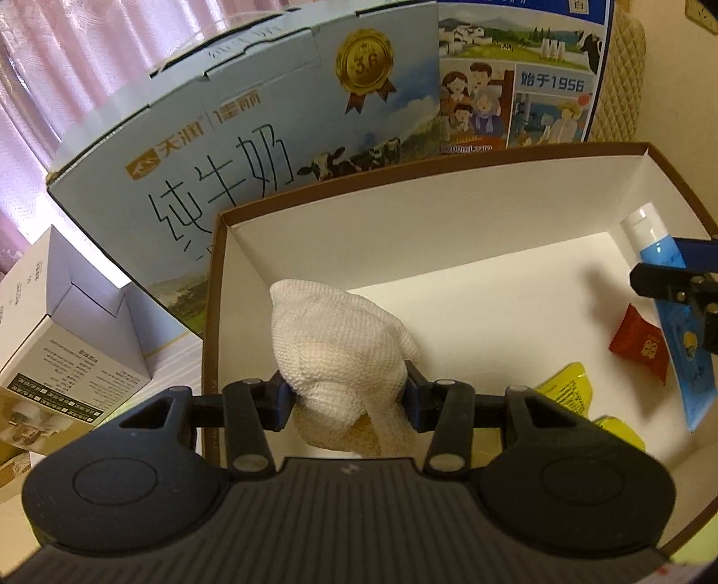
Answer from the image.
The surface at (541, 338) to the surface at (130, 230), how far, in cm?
About 30.4 cm apart.
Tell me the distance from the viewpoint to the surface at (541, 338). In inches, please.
Approximately 9.3 in.
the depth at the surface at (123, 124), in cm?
The depth is 12.8 cm.
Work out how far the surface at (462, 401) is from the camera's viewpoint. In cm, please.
Its depth is about 9.1 cm.
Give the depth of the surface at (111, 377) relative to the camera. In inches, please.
9.3 in or so.
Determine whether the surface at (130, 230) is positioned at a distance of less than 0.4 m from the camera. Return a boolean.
true
